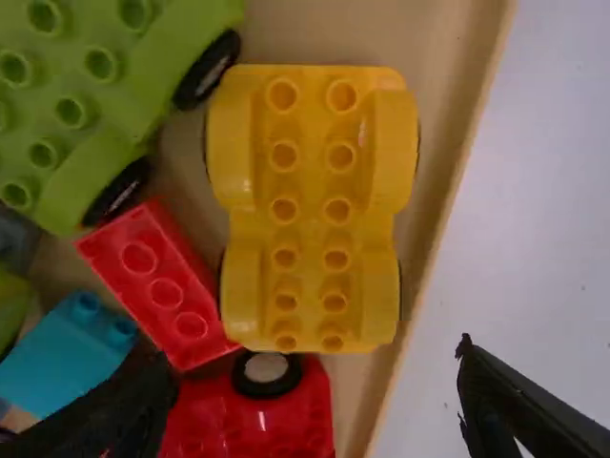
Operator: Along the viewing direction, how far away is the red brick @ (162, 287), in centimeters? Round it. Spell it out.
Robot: thirteen centimetres
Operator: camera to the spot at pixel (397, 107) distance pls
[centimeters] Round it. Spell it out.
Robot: ten centimetres
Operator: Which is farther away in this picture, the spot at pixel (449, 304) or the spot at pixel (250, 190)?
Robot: the spot at pixel (449, 304)
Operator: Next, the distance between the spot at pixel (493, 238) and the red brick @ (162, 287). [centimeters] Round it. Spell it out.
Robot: thirteen centimetres
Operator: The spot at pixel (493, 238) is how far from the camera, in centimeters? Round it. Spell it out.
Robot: fourteen centimetres
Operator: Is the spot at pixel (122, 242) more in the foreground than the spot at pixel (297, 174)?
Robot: no
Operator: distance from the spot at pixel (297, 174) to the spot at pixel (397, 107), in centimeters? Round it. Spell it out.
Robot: three centimetres
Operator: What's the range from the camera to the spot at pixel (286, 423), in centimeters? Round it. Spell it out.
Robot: thirteen centimetres
